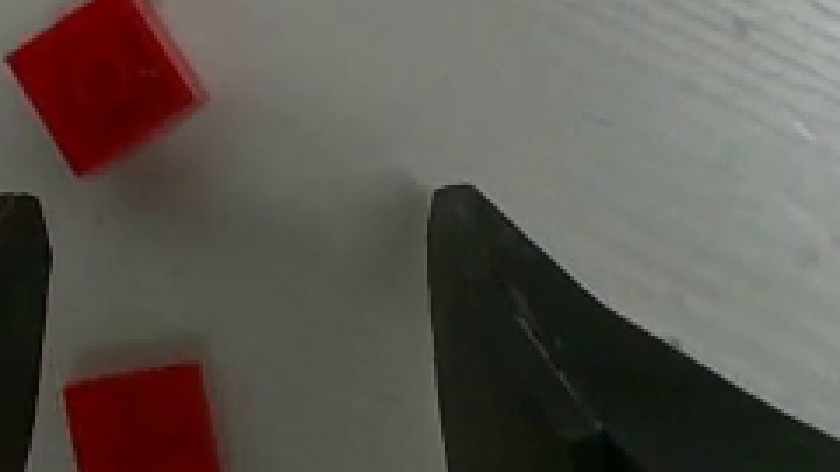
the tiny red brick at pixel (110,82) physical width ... 0.017 meters
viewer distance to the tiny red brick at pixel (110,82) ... 0.158 meters
